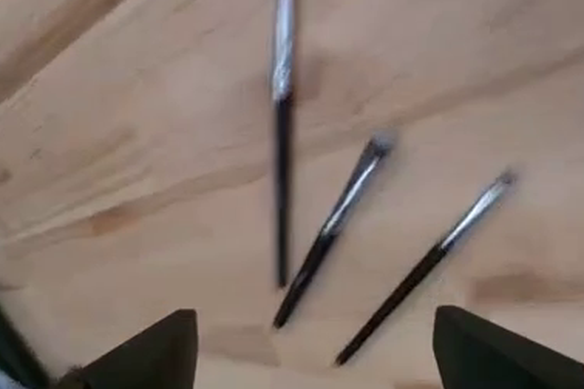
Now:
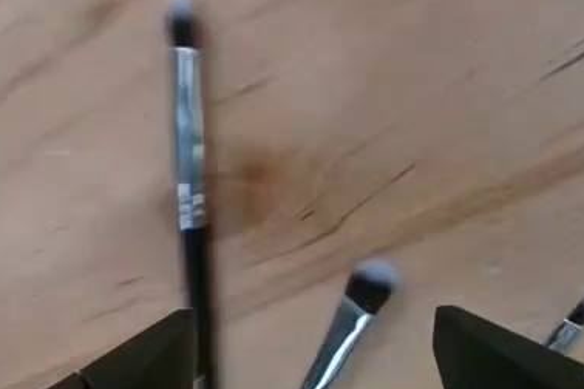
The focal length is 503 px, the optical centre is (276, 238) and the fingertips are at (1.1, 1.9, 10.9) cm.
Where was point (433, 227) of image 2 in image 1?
[419, 113]
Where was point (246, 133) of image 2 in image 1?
[315, 44]
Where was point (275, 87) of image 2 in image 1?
[333, 16]
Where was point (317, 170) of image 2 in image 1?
[354, 71]
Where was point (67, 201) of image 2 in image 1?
[213, 74]
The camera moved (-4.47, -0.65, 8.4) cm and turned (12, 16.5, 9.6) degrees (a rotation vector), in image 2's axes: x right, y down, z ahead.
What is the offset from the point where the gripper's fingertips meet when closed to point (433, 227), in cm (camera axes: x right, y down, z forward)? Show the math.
In image 1: (419, 113)
Lens distortion: small
Without the rotation = (419, 113) rotated by (-12, -16.5, -9.6) degrees = (256, 215)
Disparity in x = 256 - 433 = -177 px
Pixels from centre = 256 - 276 = -20 px
Depth = (focal length * move right - pixels from centre * move ahead) / disparity = (503 * (-4.47) - (-20) * 8.4) / (-177) = (-2248.41 - (-168)) / (-177) = -2080.41 / (-177) = 11.8 cm
Right of the camera = (x - centre x) * depth / focal length = (433 - 276) * 11.8 / 503 = 3.7 cm
Down from the camera = (y - centre y) * depth / focal length = (227 - 238) * 11.8 / 503 = -0.3 cm
From the fingertips = (right, down, depth) - fingertips = (3.7, -0.3, 11.8) - (1.1, 1.9, 10.9) = (2.6, -2.2, 0.9) cm
Would the fingertips close on that exact spot? no
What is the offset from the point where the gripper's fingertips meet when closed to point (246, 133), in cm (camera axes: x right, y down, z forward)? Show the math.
In image 1: (315, 44)
Lens distortion: small
Without the rotation = (315, 44) rotated by (-12, -16.5, -9.6) degrees = (147, 163)
Disparity in x = 147 - 246 = -99 px
Pixels from centre = 147 - 276 = -129 px
Depth = (focal length * move right - pixels from centre * move ahead) / disparity = (503 * (-4.47) - (-129) * 8.4) / (-99) = (-2248.41 - (-1083.6)) / (-99) = -1164.81 / (-99) = 11.8 cm
Right of the camera = (x - centre x) * depth / focal length = (246 - 276) * 11.8 / 503 = -0.7 cm
Down from the camera = (y - centre y) * depth / focal length = (133 - 238) * 11.8 / 503 = -2.5 cm
From the fingertips = (right, down, depth) - fingertips = (-0.7, -2.5, 11.8) - (1.1, 1.9, 10.9) = (-1.8, -4.4, 0.9) cm
Would the fingertips close on that exact spot? no
